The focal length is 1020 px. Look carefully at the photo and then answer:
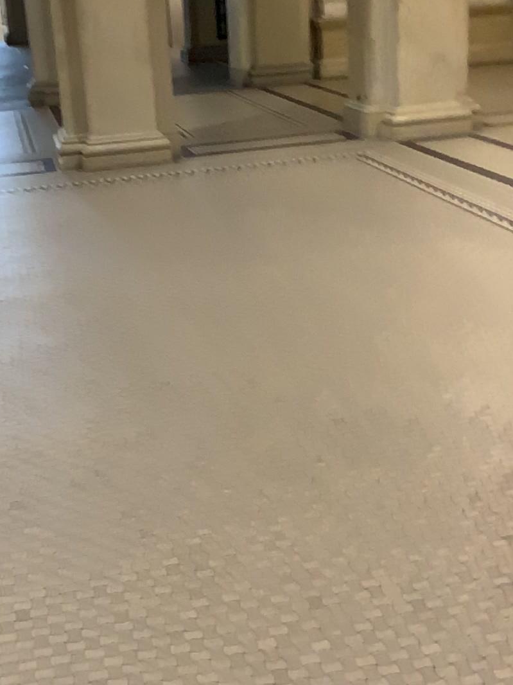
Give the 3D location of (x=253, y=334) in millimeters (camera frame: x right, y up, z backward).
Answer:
(-15, 34, -4433)

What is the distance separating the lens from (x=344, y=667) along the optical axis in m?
2.39

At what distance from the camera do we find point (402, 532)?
292 cm

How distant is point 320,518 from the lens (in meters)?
3.00

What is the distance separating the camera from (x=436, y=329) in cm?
440

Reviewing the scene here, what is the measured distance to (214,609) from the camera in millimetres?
2600

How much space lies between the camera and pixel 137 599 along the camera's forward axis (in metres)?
2.64

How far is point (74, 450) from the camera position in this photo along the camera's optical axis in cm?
345

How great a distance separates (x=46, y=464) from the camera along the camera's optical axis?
11.0ft

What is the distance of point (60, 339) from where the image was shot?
4443 mm
